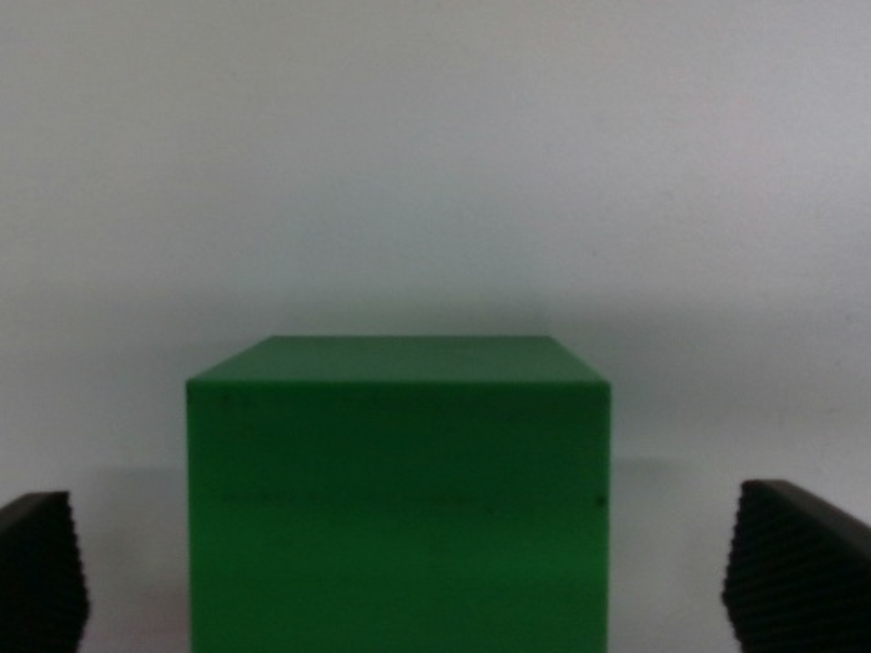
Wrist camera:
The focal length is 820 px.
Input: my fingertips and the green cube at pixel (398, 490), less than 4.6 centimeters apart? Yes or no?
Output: Yes
